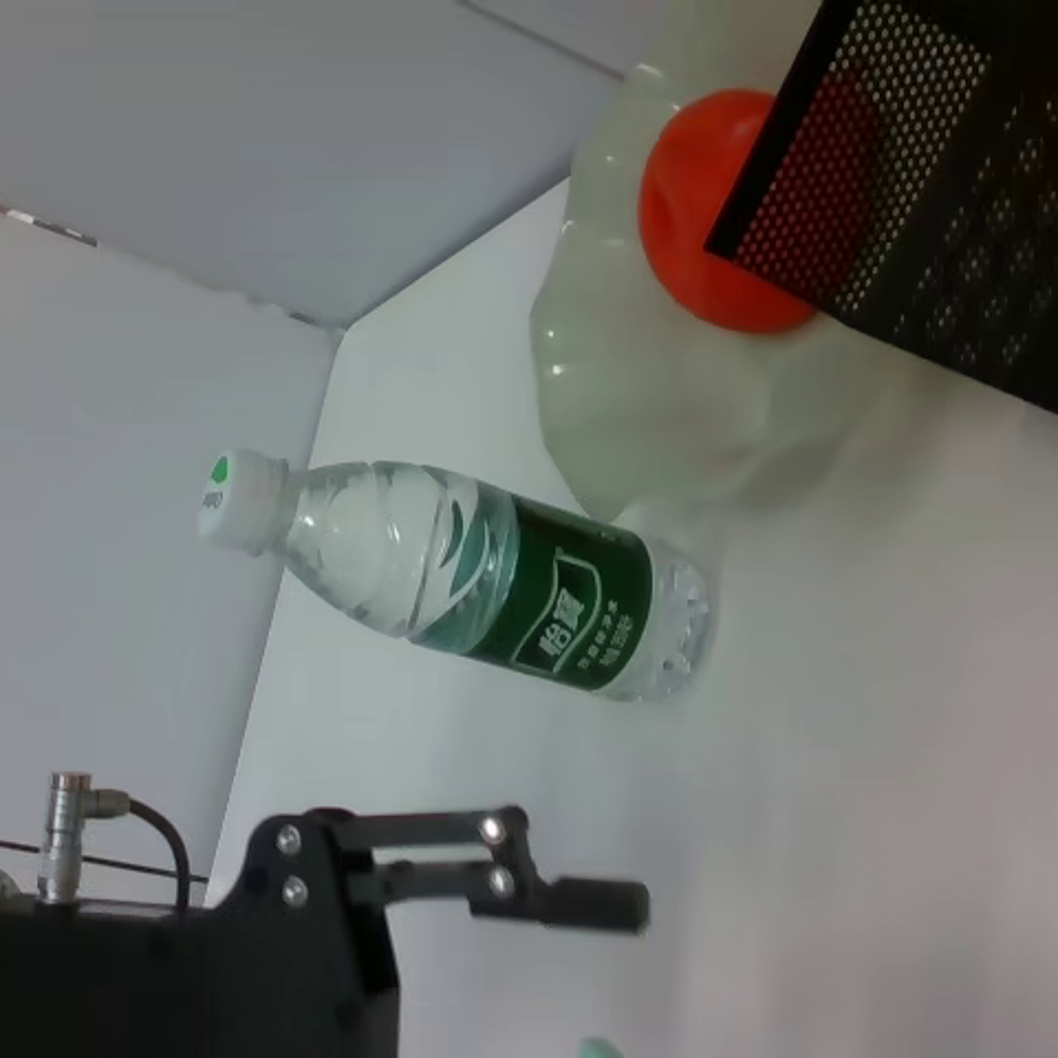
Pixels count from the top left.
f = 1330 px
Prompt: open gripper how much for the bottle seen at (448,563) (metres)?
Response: A grasp on the bottle seen at (448,563) requires a jaw opening of about 0.056 metres.

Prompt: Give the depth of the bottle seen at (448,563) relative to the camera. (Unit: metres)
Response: Seen from the camera, the bottle seen at (448,563) lies at a depth of 0.429 metres.

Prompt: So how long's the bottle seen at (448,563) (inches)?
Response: Judging from the image, the bottle seen at (448,563) is about 7.0 inches long.

